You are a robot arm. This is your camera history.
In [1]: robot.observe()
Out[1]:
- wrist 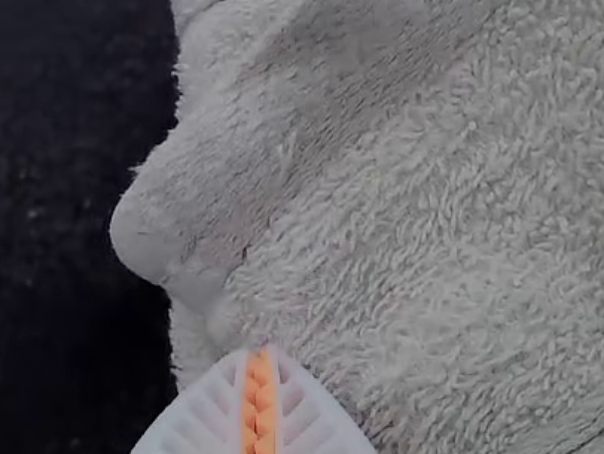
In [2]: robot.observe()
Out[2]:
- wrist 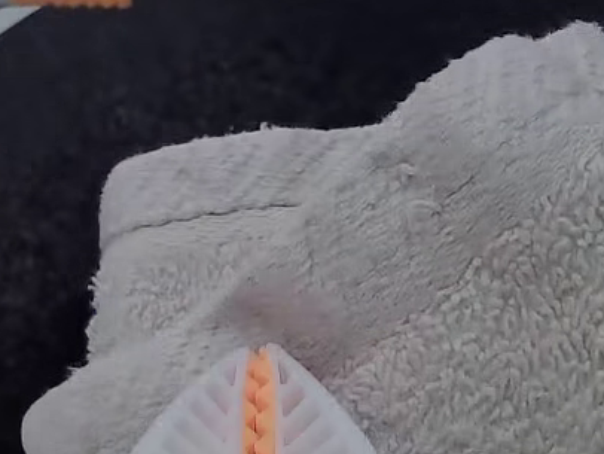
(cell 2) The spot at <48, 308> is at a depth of 209 mm.
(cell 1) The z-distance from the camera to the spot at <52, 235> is 202 mm.
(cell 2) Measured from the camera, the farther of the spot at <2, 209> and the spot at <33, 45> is the spot at <33, 45>.
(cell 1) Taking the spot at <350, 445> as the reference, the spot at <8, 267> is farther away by 94 mm.
